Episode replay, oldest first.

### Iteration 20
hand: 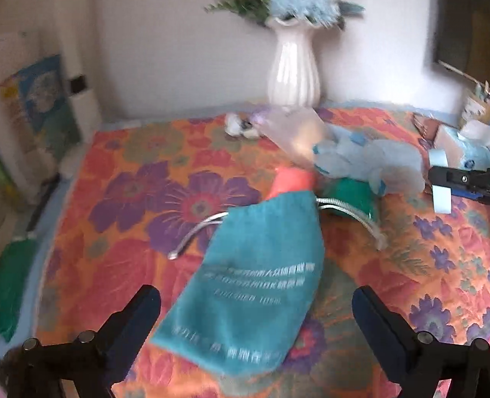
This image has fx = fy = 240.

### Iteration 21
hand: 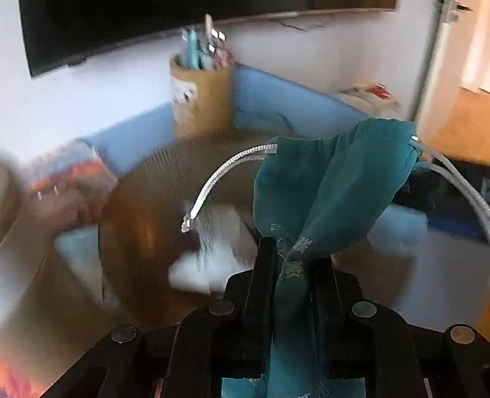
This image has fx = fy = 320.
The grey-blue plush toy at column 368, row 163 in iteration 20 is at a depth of 7.6 inches.
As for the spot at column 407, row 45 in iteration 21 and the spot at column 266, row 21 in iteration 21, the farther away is the spot at column 407, row 45 in iteration 21.
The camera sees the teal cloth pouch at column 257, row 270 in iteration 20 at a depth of 6.0 inches.
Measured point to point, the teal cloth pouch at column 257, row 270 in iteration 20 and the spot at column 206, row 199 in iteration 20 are 4.1 inches apart.
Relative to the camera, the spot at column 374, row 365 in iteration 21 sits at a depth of 2.3 inches.
